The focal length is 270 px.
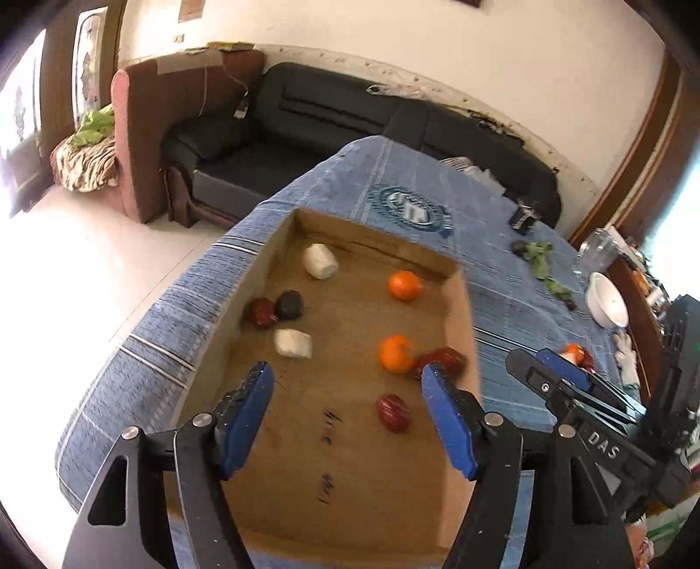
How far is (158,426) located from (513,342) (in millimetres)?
388

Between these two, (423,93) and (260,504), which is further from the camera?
(423,93)

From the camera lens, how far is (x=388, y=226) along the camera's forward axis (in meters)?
0.367

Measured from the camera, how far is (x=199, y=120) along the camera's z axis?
1.020m

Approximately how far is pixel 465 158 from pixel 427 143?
8.57 inches

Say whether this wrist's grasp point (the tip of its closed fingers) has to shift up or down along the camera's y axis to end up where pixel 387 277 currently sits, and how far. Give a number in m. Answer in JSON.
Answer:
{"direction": "up", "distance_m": 0.053}

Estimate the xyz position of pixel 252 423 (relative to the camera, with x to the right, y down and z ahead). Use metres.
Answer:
(-0.034, 0.046, 0.083)

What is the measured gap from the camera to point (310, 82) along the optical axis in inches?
44.04

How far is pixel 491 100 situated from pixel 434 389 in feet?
5.454

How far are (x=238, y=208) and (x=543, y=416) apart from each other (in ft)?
3.899

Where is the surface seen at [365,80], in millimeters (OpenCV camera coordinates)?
(90, -1135, 1102)

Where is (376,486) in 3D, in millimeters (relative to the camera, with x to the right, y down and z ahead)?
(21, 140, 159)

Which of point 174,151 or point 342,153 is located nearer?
point 342,153

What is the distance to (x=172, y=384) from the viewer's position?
163mm

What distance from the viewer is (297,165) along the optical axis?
1162 mm

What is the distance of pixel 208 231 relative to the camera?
1.286 metres

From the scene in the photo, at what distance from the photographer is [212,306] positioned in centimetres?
21.3

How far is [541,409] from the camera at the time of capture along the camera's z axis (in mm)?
243

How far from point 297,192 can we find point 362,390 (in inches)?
10.99

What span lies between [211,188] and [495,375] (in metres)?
1.217

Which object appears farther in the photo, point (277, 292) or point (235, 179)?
point (235, 179)

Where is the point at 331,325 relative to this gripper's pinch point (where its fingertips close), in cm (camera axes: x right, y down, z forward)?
(-1.4, -0.6, 10.9)

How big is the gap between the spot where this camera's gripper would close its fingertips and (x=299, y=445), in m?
0.088

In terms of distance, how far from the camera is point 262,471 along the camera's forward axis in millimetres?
148

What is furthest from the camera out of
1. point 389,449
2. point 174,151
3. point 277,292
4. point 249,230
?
point 174,151

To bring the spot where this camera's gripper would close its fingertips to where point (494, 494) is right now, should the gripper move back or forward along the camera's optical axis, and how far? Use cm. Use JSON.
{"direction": "back", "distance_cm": 8.6}

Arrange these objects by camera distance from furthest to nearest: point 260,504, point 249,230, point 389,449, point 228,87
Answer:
point 228,87, point 249,230, point 389,449, point 260,504
